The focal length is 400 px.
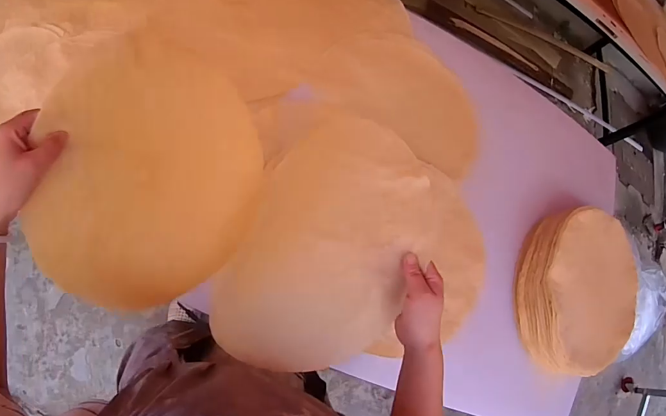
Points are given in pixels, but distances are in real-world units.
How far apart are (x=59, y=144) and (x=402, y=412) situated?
473 millimetres

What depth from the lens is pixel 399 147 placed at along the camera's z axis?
0.508 meters

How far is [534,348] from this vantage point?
705 mm

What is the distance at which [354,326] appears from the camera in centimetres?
45.7

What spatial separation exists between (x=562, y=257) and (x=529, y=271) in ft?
0.263

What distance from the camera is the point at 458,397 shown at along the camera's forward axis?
730 mm

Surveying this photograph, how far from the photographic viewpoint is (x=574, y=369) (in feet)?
2.218

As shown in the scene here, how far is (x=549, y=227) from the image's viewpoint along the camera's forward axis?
0.751m

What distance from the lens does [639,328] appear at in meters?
1.166

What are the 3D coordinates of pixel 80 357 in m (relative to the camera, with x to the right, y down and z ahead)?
(-0.879, 0.540, 1.117)

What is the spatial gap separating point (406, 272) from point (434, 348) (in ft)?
0.316

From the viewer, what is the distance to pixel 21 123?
0.265m

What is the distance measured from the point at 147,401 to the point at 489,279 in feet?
2.430

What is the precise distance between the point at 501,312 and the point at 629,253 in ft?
1.221

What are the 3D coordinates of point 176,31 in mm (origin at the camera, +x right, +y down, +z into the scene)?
(-301, -355, 684)

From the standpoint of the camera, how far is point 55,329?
1.119 metres

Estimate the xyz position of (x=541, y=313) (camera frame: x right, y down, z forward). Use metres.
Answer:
(0.420, 0.206, 0.688)
